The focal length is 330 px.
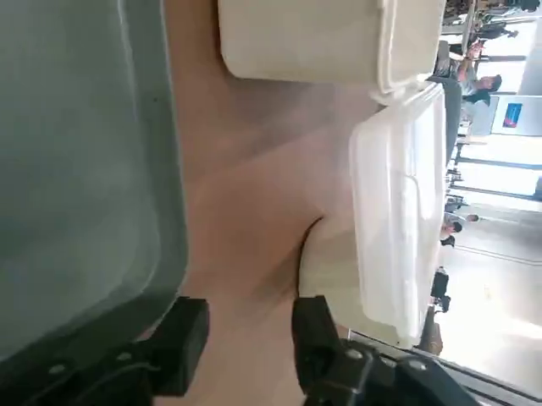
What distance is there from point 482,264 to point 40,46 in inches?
278.73

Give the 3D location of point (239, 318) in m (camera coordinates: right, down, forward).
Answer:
(-0.031, 0.101, 0.295)

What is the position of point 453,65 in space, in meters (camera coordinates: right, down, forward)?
(2.304, -1.810, 4.159)

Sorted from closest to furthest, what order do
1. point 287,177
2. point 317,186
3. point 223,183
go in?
point 223,183, point 287,177, point 317,186

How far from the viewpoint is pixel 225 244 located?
255 mm

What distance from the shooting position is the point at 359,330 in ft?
1.188

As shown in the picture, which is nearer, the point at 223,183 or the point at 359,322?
the point at 223,183

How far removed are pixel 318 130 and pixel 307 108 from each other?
42mm

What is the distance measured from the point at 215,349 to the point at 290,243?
0.143m

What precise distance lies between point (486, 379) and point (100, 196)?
76.6 centimetres

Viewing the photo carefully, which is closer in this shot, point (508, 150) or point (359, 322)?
point (359, 322)

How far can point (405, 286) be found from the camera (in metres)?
0.198

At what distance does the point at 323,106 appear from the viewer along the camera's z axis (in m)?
0.379

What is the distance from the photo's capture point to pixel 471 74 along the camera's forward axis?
13.104 feet

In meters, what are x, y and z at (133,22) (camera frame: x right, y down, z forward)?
(-0.064, -0.084, 0.148)

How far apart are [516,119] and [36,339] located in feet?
24.340

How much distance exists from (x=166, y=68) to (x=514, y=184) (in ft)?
24.814

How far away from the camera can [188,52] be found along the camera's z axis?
18.6 cm

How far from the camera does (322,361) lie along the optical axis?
0.348 feet

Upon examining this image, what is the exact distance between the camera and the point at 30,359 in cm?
13.6

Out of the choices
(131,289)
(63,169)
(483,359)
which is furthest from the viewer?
(483,359)

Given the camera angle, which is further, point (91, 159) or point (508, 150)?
point (508, 150)

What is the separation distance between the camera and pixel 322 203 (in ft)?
1.432
